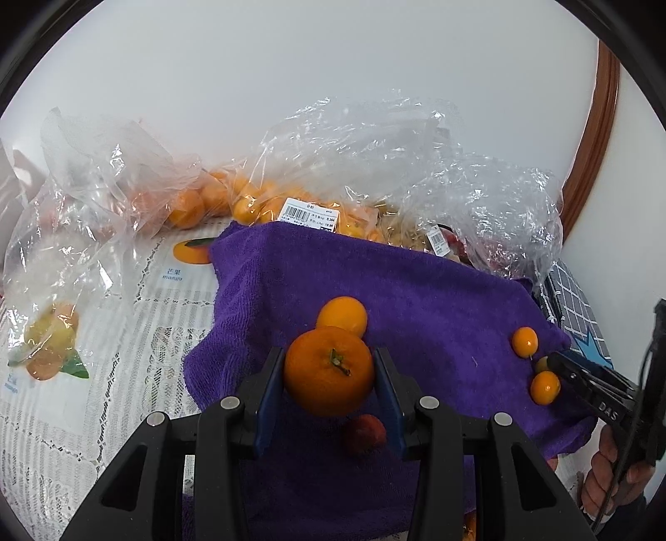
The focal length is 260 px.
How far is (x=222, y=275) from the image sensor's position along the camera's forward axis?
186 millimetres

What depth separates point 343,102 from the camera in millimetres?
233

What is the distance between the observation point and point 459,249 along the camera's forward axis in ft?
0.954

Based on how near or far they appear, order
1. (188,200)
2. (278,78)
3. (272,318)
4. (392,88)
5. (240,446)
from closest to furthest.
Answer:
(240,446), (272,318), (188,200), (278,78), (392,88)

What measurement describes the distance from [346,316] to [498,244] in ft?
0.949

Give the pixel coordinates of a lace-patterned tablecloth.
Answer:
[137,333]

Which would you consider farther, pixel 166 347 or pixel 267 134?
pixel 267 134

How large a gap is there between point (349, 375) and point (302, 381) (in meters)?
0.019

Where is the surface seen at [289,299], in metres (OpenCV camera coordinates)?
(-0.029, 0.008, 0.181)

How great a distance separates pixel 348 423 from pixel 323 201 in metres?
0.217

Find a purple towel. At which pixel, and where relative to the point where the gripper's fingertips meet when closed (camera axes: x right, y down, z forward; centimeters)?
[415,300], offset (8.2, -2.3, 10.5)

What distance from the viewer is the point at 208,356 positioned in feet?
0.355

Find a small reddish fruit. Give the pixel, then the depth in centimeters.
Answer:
[364, 434], 11.0 centimeters

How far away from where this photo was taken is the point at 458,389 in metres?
0.168

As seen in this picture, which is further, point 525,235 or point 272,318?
point 525,235

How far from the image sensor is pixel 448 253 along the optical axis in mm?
290

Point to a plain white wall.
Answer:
(291, 63)

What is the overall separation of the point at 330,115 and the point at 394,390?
0.285 metres

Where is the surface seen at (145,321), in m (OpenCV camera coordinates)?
(-0.125, 0.023, 0.140)

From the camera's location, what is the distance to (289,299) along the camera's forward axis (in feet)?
0.593

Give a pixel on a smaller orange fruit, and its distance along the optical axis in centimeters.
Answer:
(342, 316), 15.6 centimeters

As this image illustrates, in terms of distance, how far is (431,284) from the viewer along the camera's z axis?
0.246 m
